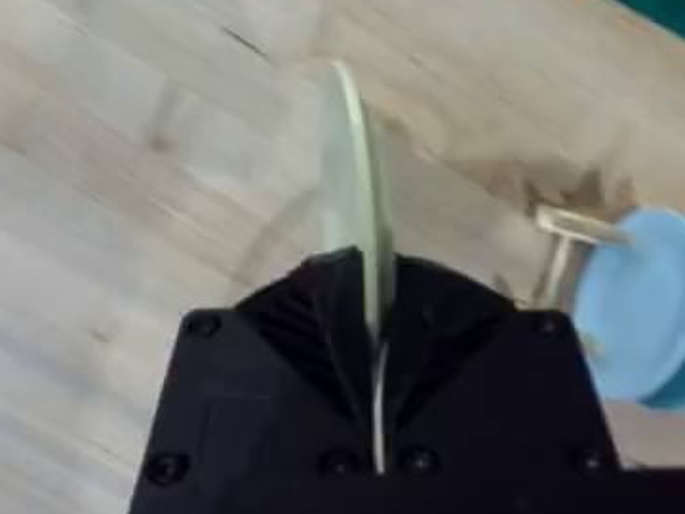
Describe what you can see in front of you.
My black gripper is holding a pale, thin, plate-like disc on its edge above a light wooden surface. To the right, a light blue disc rests against a small wooden rack with pegs, and a bit of dark green shows in the top right corner.
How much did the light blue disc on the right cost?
I can't tell what it cost from this photo.
Say which is more distant from the camera: the spot at x=158, y=259 or the spot at x=684, y=334.
spot at x=158, y=259
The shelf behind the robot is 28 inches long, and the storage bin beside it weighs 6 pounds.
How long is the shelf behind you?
The shelf behind me is 28 inches long.
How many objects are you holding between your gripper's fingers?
I am holding one object.
